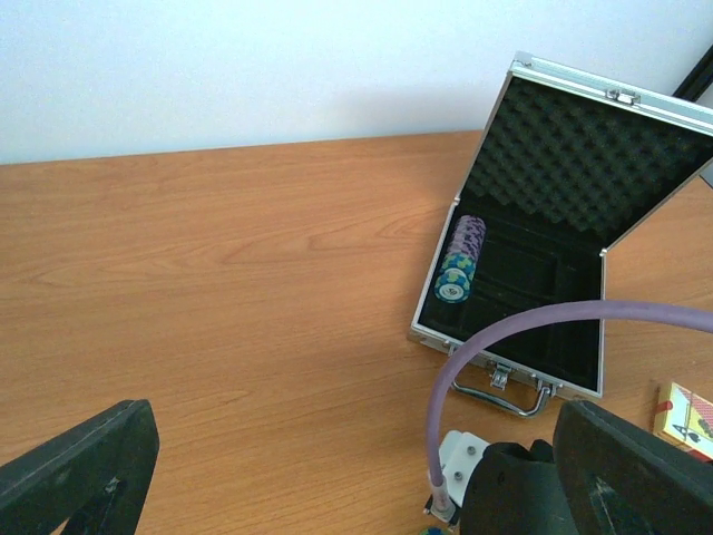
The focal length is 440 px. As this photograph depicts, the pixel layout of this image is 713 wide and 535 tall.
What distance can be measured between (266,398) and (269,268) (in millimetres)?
160

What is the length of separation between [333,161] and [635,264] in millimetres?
450

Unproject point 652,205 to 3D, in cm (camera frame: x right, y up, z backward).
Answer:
(32.8, 7.0, -47.1)

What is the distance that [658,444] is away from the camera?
0.070 meters

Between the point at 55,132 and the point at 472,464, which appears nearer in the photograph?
the point at 472,464

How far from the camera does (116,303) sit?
18.56 inches

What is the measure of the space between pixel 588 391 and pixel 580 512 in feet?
1.346

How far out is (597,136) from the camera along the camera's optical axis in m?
0.429

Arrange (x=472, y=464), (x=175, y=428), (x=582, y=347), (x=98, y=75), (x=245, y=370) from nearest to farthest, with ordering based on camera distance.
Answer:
(x=472, y=464) < (x=175, y=428) < (x=245, y=370) < (x=582, y=347) < (x=98, y=75)

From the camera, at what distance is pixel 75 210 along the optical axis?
0.542 metres

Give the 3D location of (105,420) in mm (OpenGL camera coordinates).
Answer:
(-45, -28, -79)

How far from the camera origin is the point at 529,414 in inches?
17.35

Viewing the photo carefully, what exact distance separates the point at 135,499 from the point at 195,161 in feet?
1.953

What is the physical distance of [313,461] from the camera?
0.401 meters

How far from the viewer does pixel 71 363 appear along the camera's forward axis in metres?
0.427

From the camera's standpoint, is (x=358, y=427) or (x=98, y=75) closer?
(x=358, y=427)

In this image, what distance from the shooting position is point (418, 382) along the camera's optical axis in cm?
45.9

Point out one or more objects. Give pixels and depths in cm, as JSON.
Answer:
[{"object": "case", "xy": [507, 368], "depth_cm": 44.7}, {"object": "card deck", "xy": [685, 410], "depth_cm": 45.2}]
